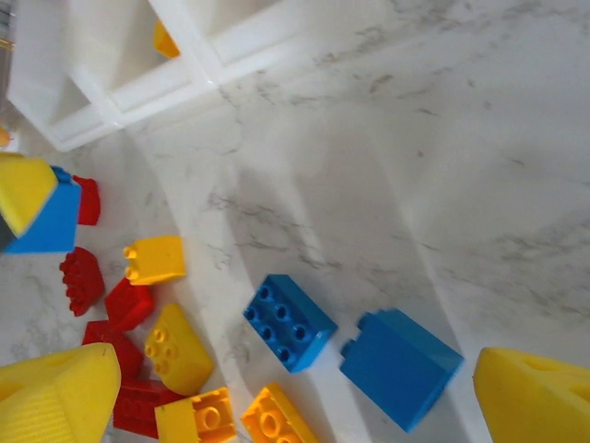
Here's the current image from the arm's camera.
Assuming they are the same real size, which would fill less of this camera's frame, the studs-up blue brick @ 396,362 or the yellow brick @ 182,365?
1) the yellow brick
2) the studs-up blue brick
1
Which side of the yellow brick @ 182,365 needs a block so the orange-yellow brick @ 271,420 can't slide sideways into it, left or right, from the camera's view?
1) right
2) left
1
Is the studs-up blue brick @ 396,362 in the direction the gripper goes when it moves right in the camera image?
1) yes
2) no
1
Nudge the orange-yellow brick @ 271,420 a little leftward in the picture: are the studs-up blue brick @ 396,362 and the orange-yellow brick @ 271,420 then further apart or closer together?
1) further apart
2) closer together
1
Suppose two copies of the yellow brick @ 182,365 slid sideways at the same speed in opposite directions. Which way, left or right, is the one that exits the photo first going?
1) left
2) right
1
